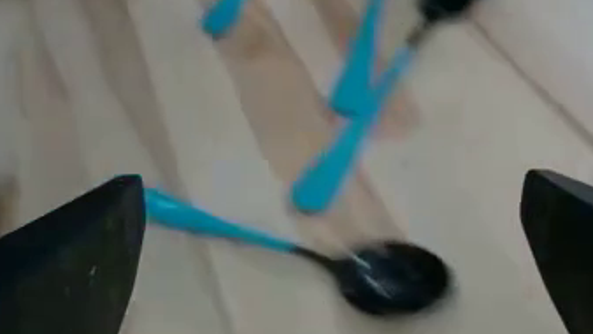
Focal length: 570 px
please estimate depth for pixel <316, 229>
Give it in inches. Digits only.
11.0
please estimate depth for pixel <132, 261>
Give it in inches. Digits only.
4.0
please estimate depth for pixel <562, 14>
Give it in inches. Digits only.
12.4
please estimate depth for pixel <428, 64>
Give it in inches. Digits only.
12.4
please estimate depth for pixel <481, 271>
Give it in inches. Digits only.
10.0
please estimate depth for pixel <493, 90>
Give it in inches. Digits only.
11.8
